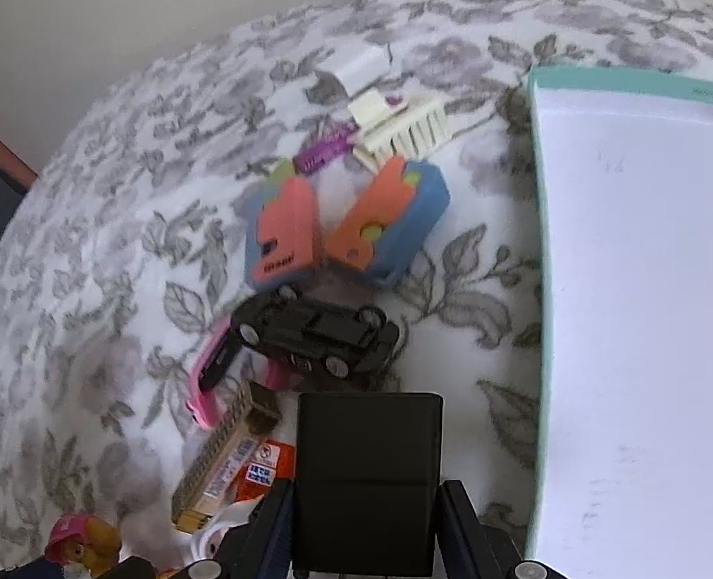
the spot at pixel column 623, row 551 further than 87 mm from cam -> yes
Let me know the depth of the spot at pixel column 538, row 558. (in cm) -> approximately 12.2 cm
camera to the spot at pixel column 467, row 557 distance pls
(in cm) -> approximately 7.5 cm
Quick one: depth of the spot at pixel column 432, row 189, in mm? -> approximately 205 mm
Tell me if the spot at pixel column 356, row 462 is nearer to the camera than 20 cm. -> yes
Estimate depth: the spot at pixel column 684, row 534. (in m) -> approximately 0.104 m
